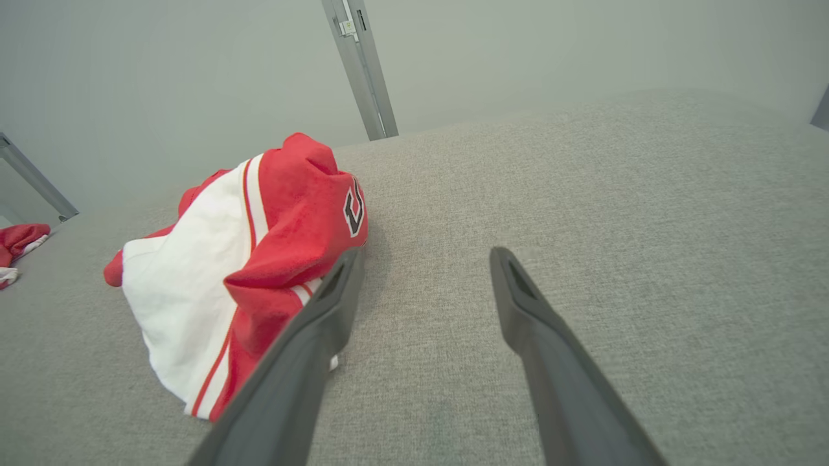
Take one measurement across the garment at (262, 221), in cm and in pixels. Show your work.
Actual size ≈ 14.8 cm
Endpoints: (149, 357), (326, 146)
Size in the image = √((326 − 149)² + (357 − 146)²) = 275 px
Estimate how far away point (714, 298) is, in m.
0.16
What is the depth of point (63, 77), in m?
0.64
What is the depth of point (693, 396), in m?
0.13
